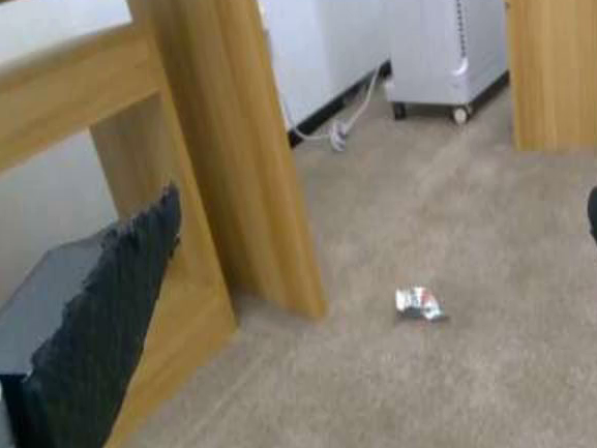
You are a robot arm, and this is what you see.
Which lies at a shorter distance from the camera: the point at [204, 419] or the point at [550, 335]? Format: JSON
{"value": "point at [550, 335]"}
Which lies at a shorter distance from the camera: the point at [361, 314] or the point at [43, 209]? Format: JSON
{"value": "point at [361, 314]"}
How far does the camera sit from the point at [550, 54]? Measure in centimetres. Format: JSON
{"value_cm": 107.0}
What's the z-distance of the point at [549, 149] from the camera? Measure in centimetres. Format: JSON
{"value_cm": 114.7}
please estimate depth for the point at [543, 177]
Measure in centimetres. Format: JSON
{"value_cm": 106.4}
